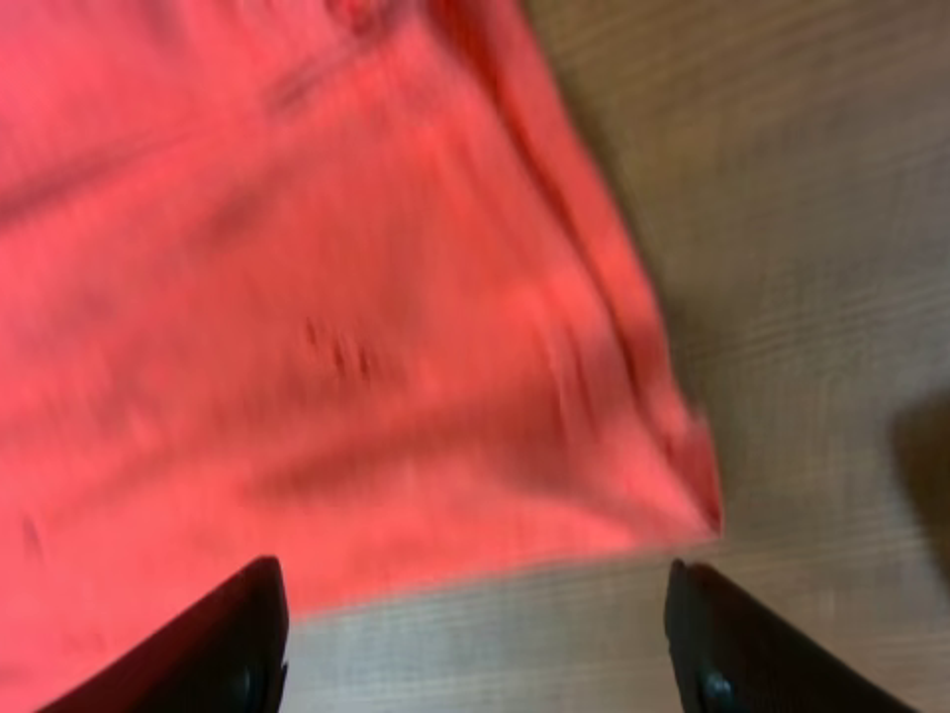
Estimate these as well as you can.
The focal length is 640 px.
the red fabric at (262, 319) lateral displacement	0.052 meters left
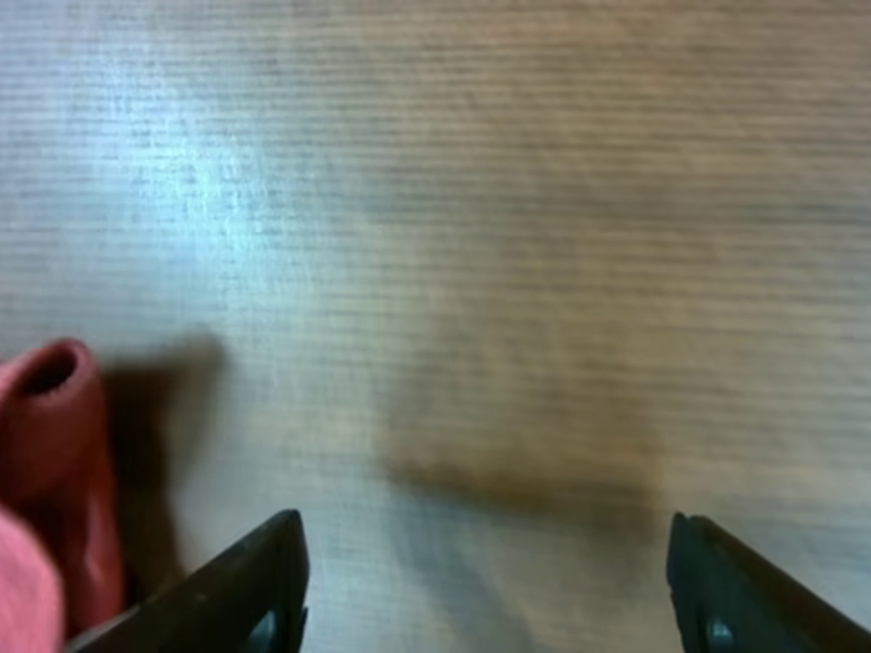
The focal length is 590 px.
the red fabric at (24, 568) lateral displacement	0.085 meters left
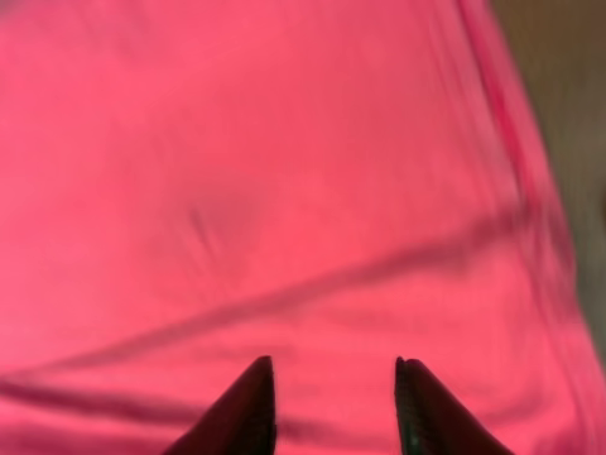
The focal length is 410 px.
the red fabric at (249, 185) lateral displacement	0.049 meters left
